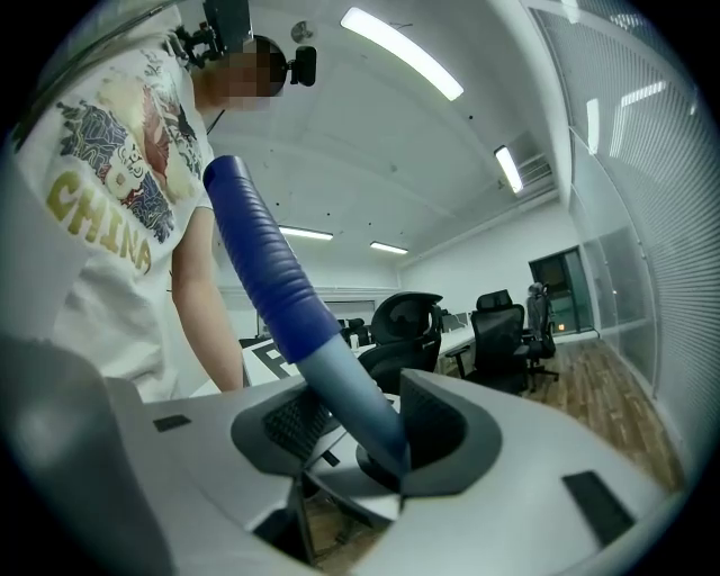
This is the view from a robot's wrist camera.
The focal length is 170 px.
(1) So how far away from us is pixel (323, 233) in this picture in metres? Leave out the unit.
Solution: 3.29
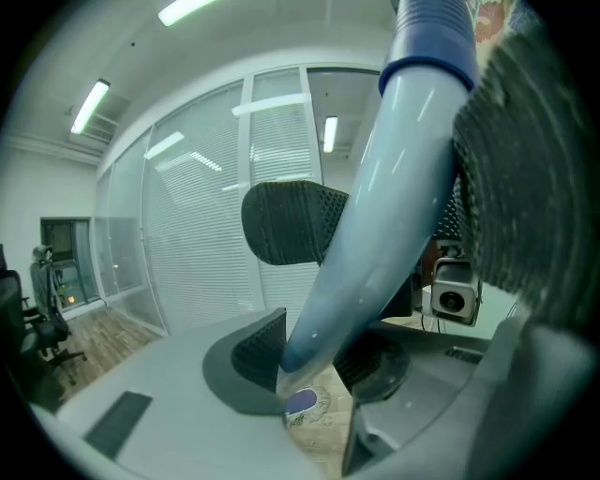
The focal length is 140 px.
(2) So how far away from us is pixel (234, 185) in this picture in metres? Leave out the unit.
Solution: 0.86
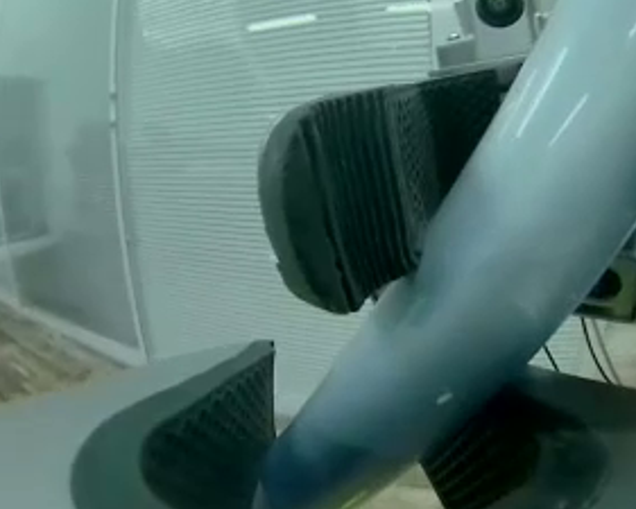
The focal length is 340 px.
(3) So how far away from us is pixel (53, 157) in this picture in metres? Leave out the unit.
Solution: 1.40
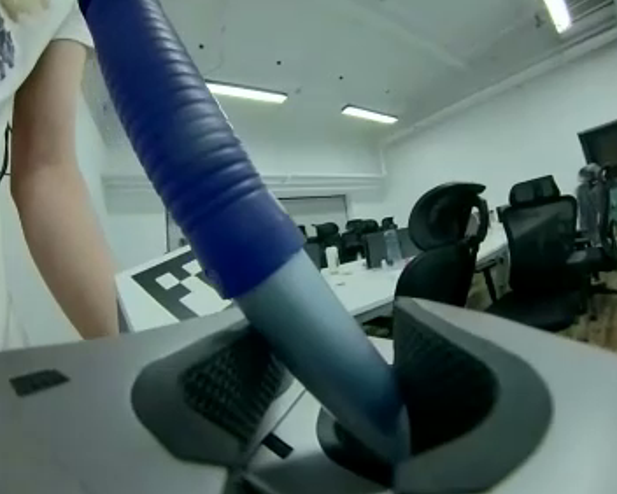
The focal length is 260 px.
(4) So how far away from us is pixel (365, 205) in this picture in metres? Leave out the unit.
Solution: 5.78
